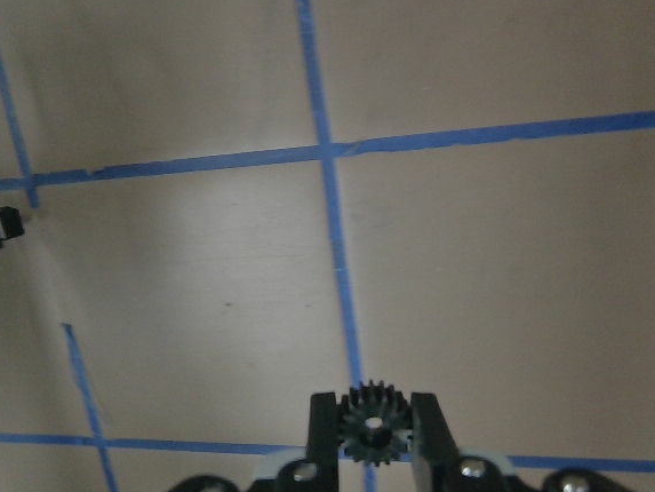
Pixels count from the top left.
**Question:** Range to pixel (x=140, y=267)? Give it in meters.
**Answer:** The depth is 0.422 m.

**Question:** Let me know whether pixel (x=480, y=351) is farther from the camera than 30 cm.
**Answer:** Yes.

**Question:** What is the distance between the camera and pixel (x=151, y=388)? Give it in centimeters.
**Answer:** Somewhere near 45.5 cm.

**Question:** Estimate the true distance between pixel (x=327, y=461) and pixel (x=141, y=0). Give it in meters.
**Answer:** roughly 0.349 m

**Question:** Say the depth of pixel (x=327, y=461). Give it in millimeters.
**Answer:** About 117 mm from the camera.

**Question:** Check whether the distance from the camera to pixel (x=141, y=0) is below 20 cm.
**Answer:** No.

